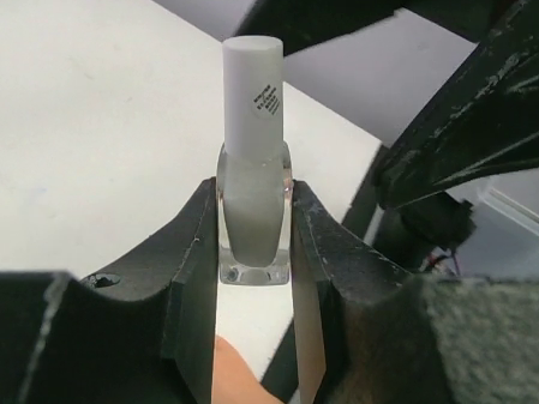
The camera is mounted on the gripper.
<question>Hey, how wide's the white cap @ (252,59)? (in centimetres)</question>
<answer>about 1.5 centimetres</answer>
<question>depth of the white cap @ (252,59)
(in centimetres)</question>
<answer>about 11.6 centimetres</answer>
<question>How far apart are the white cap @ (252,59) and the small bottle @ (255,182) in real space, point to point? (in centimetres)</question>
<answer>about 3.2 centimetres</answer>
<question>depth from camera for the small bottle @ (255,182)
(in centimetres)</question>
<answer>about 12.4 centimetres</answer>
